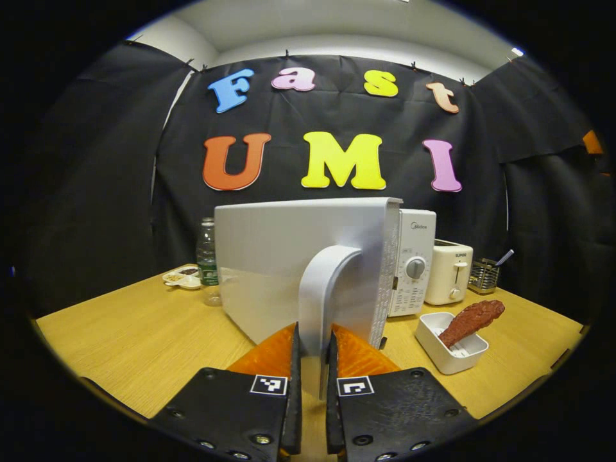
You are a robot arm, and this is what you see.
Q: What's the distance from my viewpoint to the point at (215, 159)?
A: 0.769 meters.
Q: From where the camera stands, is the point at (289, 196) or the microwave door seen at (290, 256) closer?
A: The microwave door seen at (290, 256).
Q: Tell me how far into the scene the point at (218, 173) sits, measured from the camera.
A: 0.772 meters.
